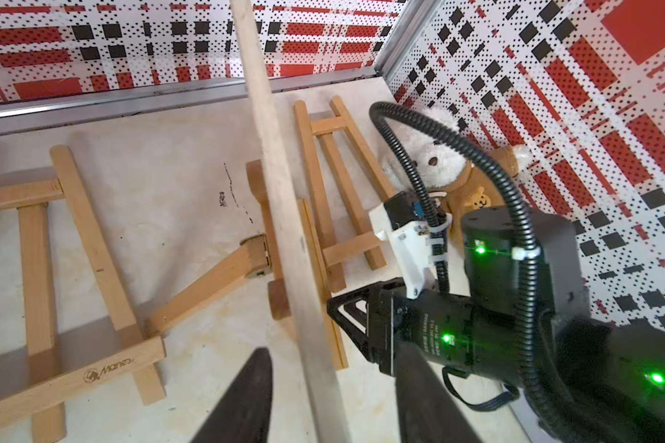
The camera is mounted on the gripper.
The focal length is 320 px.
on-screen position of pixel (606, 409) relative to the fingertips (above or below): below
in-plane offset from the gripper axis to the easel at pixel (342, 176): 15 millimeters to the right and 128 millimeters down
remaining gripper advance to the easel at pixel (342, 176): 387 millimeters
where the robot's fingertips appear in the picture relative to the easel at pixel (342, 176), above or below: below
